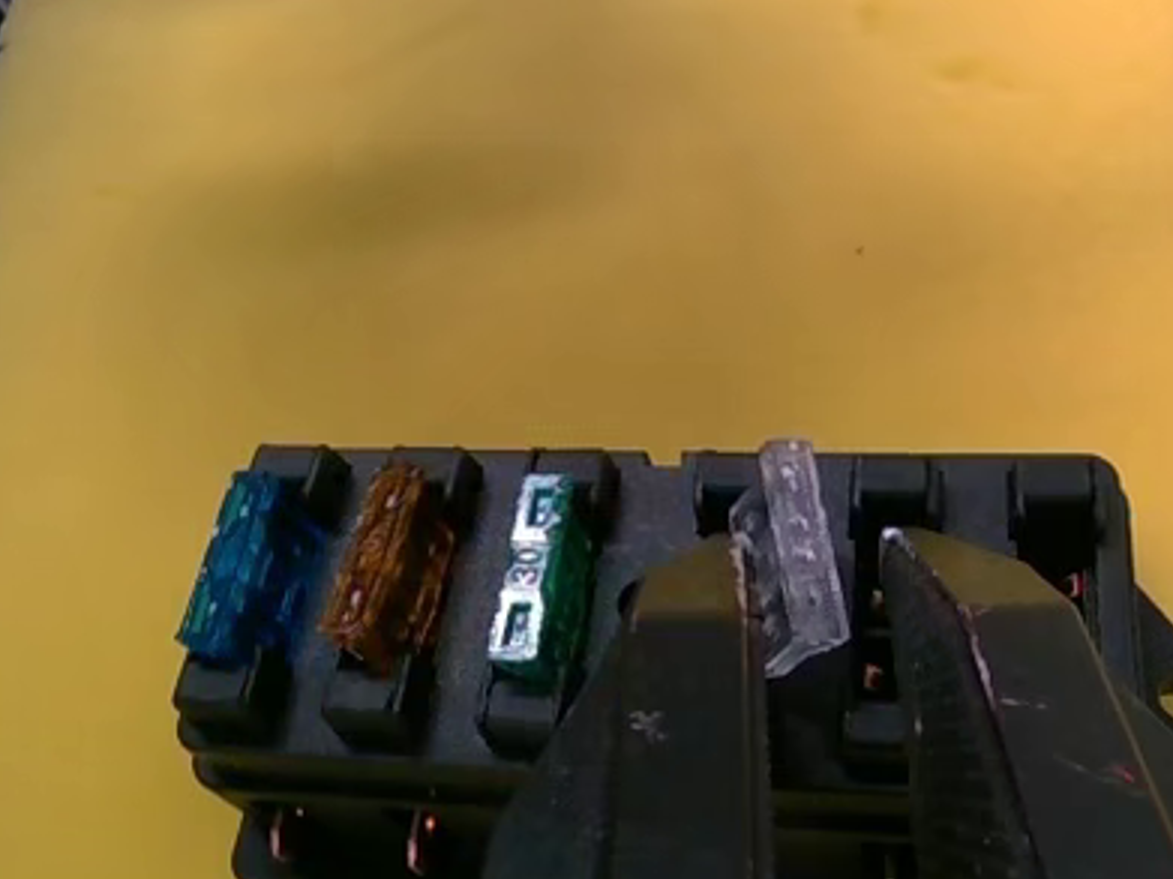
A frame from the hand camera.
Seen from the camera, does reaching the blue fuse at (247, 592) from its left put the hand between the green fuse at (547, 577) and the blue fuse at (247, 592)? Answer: No
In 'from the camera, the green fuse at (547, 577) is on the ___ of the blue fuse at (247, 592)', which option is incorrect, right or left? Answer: Left
